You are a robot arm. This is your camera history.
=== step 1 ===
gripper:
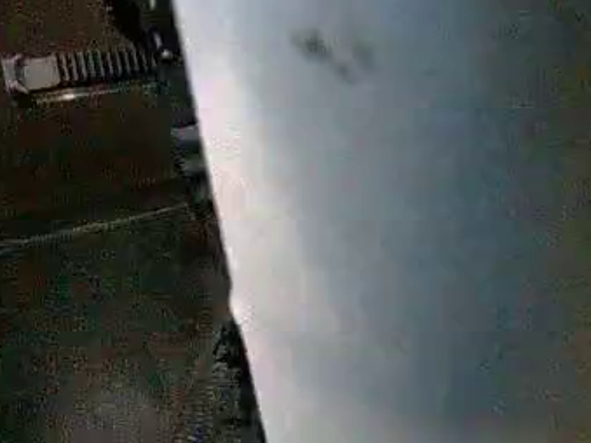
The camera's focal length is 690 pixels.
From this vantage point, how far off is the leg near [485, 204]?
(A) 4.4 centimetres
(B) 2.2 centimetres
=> A
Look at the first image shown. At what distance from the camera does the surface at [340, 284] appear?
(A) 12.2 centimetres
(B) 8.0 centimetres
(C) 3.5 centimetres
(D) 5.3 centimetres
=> D
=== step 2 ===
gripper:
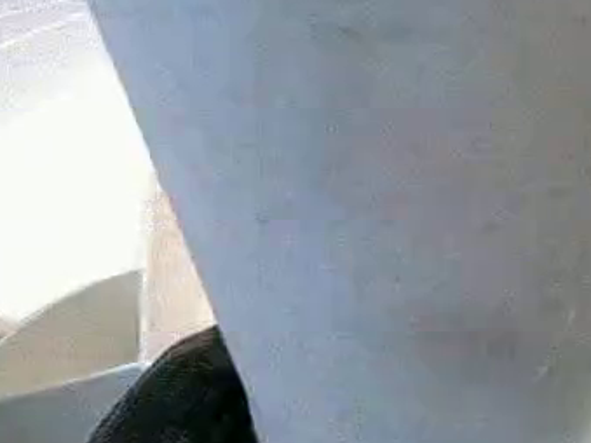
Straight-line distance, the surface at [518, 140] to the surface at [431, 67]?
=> 0.9 centimetres
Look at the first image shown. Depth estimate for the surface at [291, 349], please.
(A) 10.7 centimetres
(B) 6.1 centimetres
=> B
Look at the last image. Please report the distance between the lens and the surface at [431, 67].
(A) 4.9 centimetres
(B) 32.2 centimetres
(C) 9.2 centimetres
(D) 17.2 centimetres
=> A
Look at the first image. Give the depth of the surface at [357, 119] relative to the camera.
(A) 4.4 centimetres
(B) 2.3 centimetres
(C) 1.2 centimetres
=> A
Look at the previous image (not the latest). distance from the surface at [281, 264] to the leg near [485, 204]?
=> 1.8 centimetres
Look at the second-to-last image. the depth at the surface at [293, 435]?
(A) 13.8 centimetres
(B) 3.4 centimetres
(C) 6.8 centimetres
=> C
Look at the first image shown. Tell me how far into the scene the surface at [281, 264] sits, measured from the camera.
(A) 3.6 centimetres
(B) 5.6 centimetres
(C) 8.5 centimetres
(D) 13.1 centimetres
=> B
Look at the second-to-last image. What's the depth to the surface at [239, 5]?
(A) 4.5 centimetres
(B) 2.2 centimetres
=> A
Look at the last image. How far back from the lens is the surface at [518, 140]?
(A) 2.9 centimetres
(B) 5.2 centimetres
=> B
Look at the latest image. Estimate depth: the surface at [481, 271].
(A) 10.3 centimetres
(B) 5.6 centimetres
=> B
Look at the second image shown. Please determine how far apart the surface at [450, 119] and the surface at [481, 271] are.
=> 1.4 centimetres
